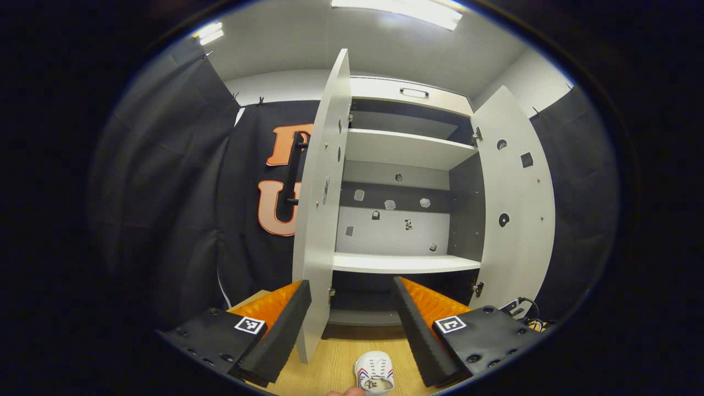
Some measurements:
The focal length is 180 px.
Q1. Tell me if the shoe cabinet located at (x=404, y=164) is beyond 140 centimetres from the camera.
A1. no

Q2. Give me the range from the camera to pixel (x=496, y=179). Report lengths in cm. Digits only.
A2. 35.1

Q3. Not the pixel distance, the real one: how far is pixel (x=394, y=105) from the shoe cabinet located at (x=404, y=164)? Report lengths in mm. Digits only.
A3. 254

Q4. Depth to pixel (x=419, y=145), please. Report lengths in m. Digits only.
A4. 0.483

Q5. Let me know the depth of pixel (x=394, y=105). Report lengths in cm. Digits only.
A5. 50.8

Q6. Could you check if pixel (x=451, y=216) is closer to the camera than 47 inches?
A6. yes

